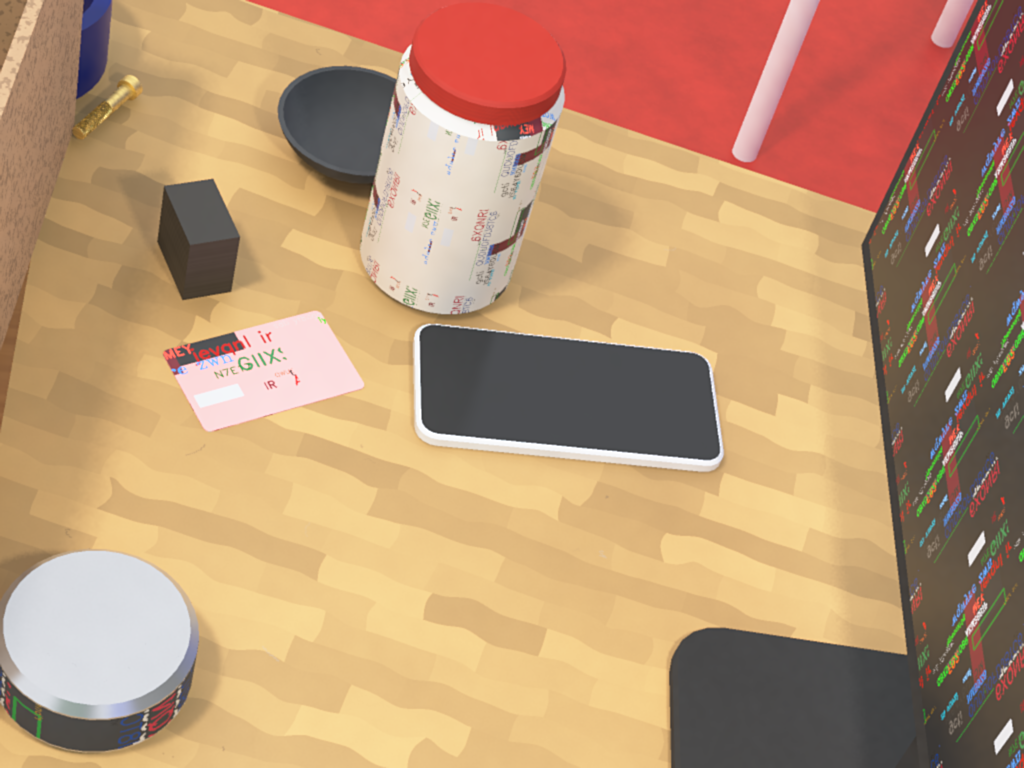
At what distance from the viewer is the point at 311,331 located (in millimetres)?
1068

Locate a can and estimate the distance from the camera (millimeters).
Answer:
(95, 650), 882 millimeters

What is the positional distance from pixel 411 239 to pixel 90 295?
0.161m

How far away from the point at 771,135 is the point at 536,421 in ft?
4.729

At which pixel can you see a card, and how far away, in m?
[262,370], 1.044 m

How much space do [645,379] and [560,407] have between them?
0.052 meters

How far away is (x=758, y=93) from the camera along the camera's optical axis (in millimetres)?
2325

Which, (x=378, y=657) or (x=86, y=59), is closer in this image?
(x=378, y=657)

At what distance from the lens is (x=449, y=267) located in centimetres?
106.1

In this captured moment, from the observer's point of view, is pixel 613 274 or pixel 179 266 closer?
pixel 179 266

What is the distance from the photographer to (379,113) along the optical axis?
3.846 ft

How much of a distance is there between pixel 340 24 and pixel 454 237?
55.25 inches

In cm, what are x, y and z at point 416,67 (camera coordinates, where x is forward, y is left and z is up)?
(99.8, 4.5, 14.8)

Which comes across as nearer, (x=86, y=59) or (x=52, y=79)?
(x=52, y=79)

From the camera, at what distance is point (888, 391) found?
3.231 ft

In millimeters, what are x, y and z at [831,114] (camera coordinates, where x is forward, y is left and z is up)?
(2478, -371, 313)

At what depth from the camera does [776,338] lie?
1135mm

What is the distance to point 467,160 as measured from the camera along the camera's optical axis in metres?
1.007

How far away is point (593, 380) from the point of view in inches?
42.37
